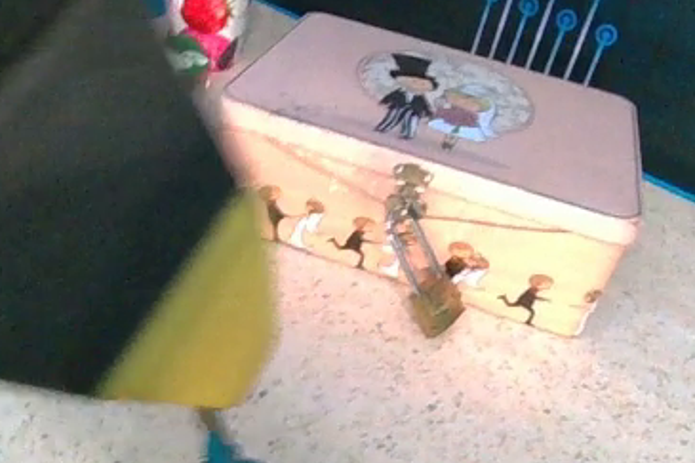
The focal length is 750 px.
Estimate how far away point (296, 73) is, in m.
0.47
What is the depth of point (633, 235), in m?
0.39
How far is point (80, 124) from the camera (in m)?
0.09
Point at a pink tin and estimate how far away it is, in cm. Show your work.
Pixel: (528, 155)
Opposite edges: (223, 98), (637, 230)
Span in pixels = √((637 - 223)² + (230 - 98)²) = 435 px
Physical span ≈ 23.5 cm
Depth = focal length · physical span / span in pixels = 750 · 23.5 / 435 = 40.5 cm
